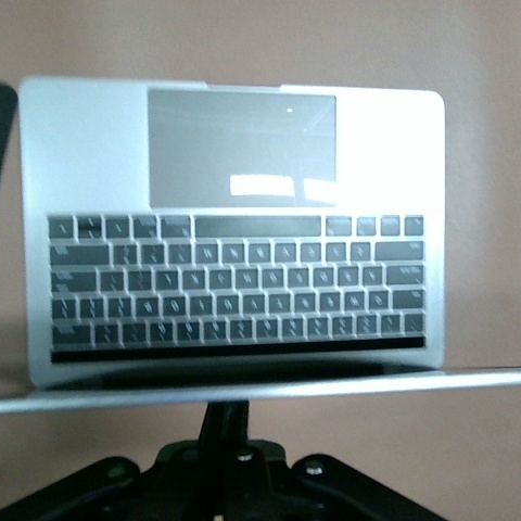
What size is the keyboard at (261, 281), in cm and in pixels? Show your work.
Real size ≈ 27.2 cm
Edge pixels: (51, 287), (425, 278)
Apparent size = √((425 − 51)² + (287 − 278)²) = 374 px
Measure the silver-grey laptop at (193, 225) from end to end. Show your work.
Real size ≈ 30.3 cm
Edge pixels: (25, 232), (442, 216)
Apparent size = √((442 − 25)² + (232 − 216)²) = 417 px
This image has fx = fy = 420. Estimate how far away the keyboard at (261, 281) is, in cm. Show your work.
Distance from the camera = focal length × real size ÷ apparent size = 420 × 27.2 ÷ 374 = 30.5 cm
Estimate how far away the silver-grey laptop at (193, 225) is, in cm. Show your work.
Distance from the camera = focal length × real size ÷ apparent size = 420 × 30.3 ÷ 417 = 30.5 cm
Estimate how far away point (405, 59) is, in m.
0.32
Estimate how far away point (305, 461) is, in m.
0.11
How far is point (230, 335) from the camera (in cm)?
30.3
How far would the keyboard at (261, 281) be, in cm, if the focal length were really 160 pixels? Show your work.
Distance from the camera = focal length × real size ÷ apparent size = 160 × 27.2 ÷ 374 = 11.6 cm
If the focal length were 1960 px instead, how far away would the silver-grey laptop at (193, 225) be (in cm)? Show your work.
Distance from the camera = focal length × real size ÷ apparent size = 1960 × 30.3 ÷ 417 = 142.4 cm
